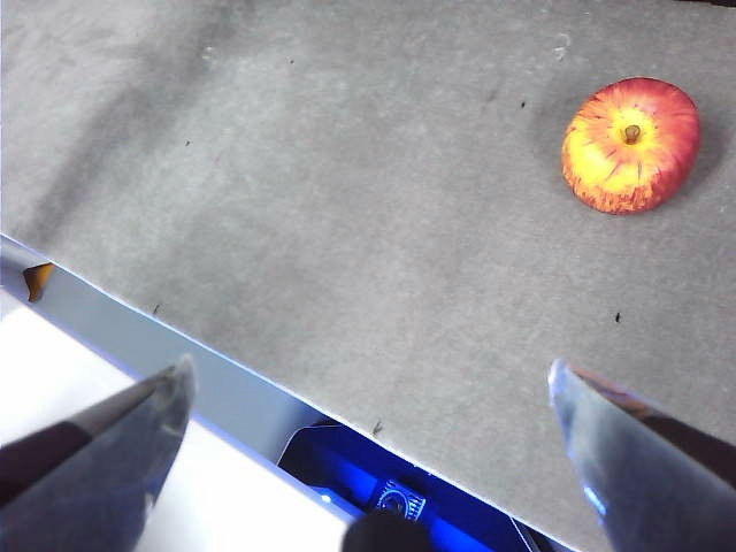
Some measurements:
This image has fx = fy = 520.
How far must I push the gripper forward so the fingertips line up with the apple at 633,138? Still 16.8 cm.
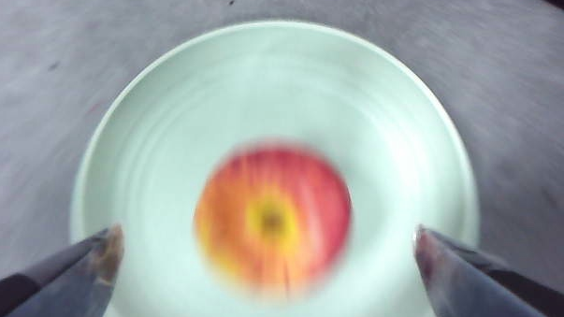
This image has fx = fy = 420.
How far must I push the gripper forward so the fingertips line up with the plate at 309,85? Still 13.4 cm.
